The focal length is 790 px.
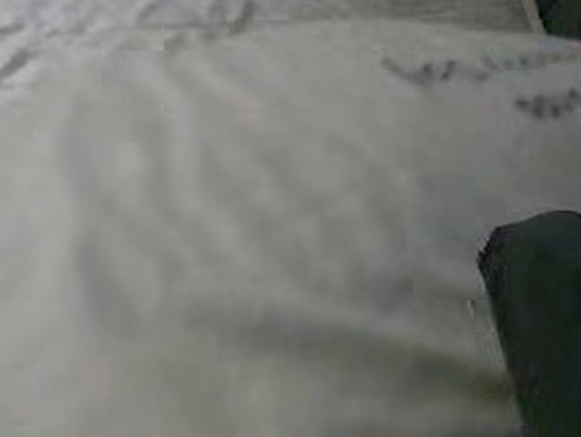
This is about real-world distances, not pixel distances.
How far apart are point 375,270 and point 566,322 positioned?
201 millimetres

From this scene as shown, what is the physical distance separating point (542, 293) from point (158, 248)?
188mm

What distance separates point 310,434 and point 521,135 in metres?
0.21

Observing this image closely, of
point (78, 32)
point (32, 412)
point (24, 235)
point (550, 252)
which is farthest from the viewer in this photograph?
point (78, 32)

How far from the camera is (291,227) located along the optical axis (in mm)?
293

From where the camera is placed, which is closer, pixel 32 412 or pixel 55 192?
pixel 32 412

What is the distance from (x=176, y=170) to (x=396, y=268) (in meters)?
0.09

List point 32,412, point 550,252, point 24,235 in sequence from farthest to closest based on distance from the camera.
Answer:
point 24,235 > point 32,412 > point 550,252

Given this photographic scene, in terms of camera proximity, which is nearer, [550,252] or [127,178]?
[550,252]

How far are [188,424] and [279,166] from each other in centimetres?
12.7

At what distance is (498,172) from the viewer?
0.36 metres

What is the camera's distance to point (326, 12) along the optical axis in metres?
0.95

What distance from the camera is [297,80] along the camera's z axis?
380 millimetres

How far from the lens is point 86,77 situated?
0.39 meters

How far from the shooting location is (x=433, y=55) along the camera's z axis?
438mm

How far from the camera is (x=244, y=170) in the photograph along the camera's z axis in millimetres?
312

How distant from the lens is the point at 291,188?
0.31m

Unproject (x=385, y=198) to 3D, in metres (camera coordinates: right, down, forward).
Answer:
(0.036, -0.008, 0.320)

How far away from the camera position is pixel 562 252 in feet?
0.30

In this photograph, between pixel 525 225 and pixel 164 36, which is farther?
pixel 164 36

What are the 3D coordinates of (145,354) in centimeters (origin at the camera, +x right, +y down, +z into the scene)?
(-4.3, 4.1, 23.5)

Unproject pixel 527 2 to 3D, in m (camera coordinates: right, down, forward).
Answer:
(0.311, -0.288, 1.112)

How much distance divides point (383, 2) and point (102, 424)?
0.88 m
